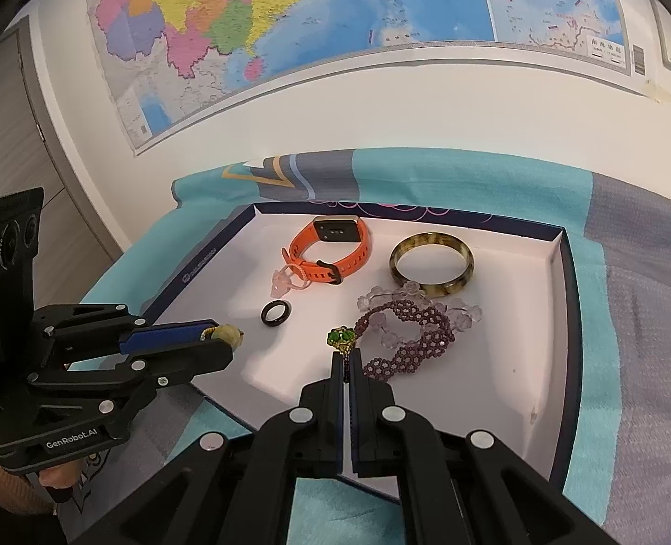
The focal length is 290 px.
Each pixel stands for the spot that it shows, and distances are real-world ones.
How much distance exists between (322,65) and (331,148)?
4.18 inches

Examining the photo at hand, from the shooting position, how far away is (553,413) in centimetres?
9.6

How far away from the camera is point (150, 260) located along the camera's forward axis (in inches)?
14.17

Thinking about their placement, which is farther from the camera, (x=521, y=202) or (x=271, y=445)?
(x=521, y=202)

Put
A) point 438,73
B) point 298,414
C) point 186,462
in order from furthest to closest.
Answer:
point 438,73
point 298,414
point 186,462

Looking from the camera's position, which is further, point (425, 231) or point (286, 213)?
point (286, 213)

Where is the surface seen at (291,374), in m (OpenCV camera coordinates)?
(-0.027, 0.062, 0.166)

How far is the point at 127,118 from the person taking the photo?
477 millimetres

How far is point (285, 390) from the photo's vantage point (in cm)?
15.8

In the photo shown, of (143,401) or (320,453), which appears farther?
(143,401)

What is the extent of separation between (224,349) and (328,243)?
14.5 centimetres

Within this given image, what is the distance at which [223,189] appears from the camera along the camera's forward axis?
443 millimetres

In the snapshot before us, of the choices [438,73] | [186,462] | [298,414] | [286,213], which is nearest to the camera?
[186,462]

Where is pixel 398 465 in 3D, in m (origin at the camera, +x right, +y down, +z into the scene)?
(0.017, 0.052, 0.063)

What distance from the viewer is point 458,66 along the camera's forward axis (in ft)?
0.623

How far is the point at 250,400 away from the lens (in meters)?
0.158

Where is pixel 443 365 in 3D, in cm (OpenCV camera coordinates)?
(6.0, 5.1, 14.3)

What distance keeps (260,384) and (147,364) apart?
80mm

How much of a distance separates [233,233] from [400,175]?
0.184 meters

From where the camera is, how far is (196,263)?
25.1 centimetres

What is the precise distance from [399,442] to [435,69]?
285mm

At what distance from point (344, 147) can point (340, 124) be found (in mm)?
29

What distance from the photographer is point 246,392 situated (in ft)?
0.535
